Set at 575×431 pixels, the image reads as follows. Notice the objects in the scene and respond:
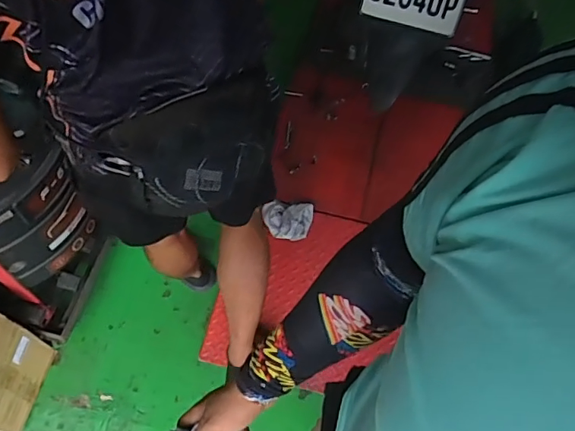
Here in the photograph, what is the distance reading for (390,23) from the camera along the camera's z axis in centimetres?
123.0

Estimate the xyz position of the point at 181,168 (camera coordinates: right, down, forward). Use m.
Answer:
(-0.142, -0.063, 0.668)

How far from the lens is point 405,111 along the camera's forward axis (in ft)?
5.672

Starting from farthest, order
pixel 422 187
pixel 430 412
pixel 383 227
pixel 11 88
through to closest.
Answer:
pixel 11 88 → pixel 383 227 → pixel 422 187 → pixel 430 412

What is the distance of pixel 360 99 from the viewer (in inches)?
67.66

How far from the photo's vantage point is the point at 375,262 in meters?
0.474

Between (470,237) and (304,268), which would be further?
(304,268)

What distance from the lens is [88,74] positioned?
571mm

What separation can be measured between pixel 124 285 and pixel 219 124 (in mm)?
994

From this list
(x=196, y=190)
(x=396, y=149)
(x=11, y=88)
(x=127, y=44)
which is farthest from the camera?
(x=396, y=149)

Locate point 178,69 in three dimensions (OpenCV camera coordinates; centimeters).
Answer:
(-13.9, -18.7, 63.7)

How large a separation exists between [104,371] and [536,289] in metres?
1.394

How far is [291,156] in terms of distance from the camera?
1.701 metres

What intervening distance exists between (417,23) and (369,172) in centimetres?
56.4

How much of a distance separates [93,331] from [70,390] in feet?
0.548

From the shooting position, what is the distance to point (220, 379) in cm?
140.3

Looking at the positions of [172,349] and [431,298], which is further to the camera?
[172,349]

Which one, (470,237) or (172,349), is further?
(172,349)

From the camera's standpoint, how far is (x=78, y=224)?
1.233m

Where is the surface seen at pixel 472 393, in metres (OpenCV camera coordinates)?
(0.083, 0.080, 0.226)

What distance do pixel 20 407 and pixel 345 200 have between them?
1058mm

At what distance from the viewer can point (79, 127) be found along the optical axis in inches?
25.60

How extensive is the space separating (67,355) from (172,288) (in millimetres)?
342
